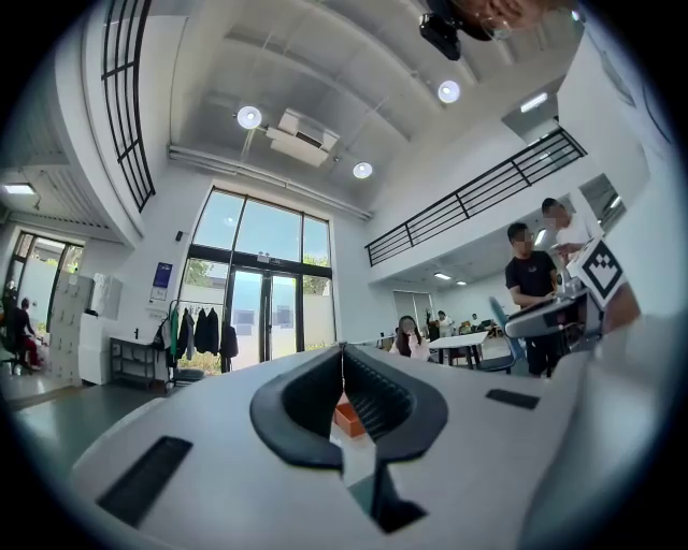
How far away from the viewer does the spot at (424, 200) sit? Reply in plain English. Maybe 3.70 meters.
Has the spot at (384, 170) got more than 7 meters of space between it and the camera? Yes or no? no
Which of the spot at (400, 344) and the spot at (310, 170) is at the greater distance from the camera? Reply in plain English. The spot at (310, 170) lies farther out.
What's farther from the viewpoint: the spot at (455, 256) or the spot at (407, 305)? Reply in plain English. The spot at (407, 305) is further.
